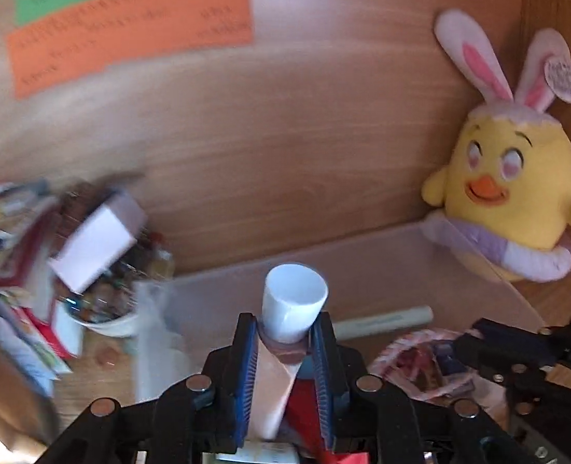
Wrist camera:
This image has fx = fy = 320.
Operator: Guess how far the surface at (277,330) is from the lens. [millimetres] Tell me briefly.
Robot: From the lens, the surface at (277,330) is about 113 millimetres away.
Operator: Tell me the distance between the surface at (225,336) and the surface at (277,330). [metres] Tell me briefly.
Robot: Between the surface at (225,336) and the surface at (277,330), the distance is 0.149 metres.
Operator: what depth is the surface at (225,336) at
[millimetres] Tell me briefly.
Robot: The estimated depth of the surface at (225,336) from the camera is 246 millimetres.
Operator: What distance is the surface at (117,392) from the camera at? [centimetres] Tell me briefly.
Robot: The range from the camera to the surface at (117,392) is 20.7 centimetres.
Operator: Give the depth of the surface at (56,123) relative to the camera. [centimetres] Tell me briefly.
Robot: The surface at (56,123) appears at a camera distance of 20.4 centimetres.
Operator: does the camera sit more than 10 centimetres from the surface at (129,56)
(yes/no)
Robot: yes
